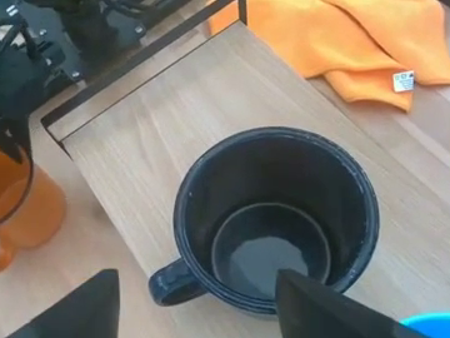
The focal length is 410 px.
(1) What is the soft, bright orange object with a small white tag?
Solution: It is a piece of orange fabric, which appears to be a cloth.
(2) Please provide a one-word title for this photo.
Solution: Mug
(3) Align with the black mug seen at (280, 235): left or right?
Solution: Measured against the claw, the black mug seen at (280, 235) lies right.
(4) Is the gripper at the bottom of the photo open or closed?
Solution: It is open.
